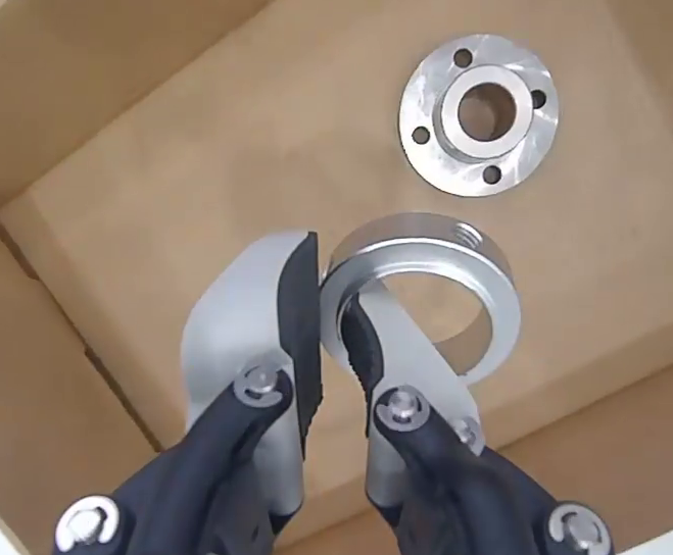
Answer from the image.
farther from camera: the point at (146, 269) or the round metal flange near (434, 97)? The point at (146, 269)
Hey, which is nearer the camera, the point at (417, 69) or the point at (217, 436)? The point at (217, 436)
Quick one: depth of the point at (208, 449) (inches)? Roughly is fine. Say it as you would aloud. Three inches
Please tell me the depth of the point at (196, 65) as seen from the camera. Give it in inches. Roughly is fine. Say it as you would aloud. Seven inches
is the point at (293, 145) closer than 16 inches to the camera Yes
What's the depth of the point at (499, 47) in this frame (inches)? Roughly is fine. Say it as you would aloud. Seven inches
